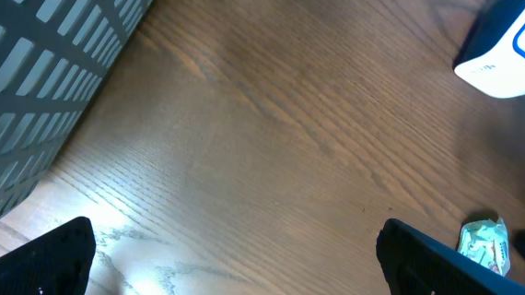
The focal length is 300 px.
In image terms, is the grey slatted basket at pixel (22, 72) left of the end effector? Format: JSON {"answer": true}
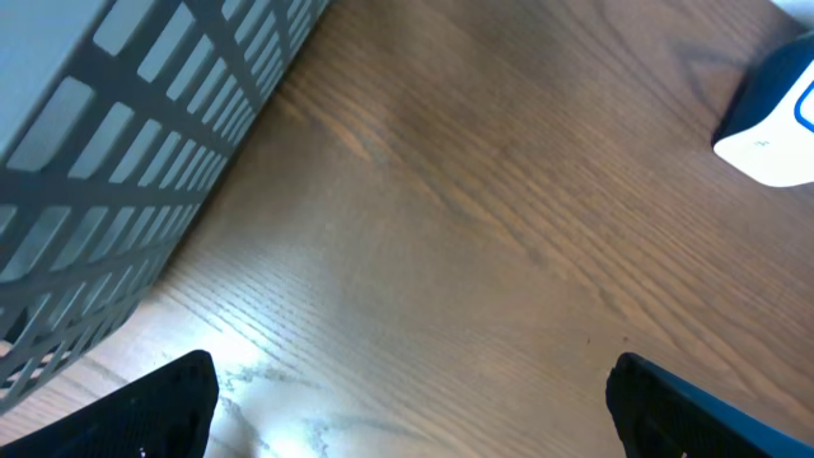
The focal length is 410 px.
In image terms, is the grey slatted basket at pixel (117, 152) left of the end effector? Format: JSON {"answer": true}
